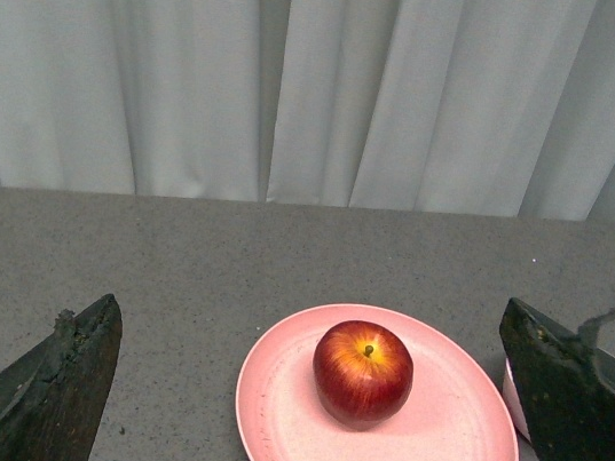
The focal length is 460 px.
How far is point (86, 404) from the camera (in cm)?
8.4
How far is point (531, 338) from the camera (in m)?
0.089
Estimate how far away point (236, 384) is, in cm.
41.9
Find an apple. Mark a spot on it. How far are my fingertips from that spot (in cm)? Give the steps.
Where the fingertips would meet: at (311, 312), depth: about 10.2 cm
Apple: at (363, 364), depth: about 35.4 cm
Ahead = object depth - fingertip depth = 35.4 - 10.2 = 25.2 cm
Right of the fingertips: about 6.6 cm
Down from the fingertips: about 8.6 cm
Straight-line distance = sqrt(ahead^2 + right^2 + down^2) = sqrt(25.2^2 + 6.6^2 + 8.6^2) = 27.4 cm
